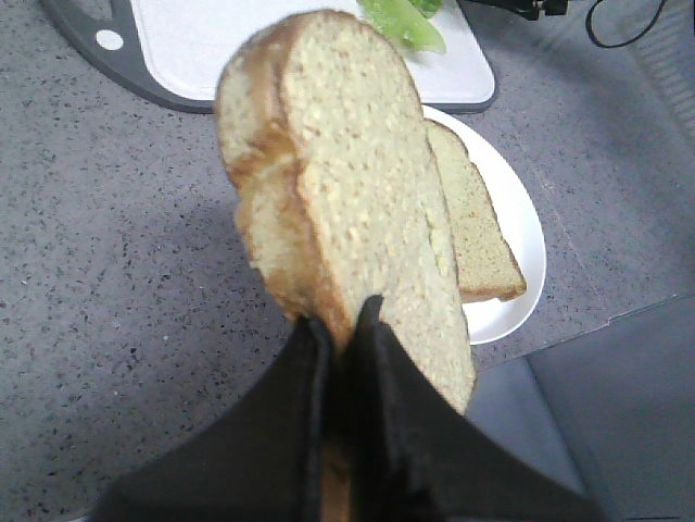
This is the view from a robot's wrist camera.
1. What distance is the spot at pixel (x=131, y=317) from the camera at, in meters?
0.267
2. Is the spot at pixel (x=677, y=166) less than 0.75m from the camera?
Yes.
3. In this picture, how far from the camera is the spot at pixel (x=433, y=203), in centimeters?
17.9
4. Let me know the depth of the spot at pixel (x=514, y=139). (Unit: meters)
0.467
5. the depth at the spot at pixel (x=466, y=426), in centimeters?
8.0
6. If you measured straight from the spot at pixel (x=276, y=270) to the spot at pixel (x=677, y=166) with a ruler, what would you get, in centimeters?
58.4
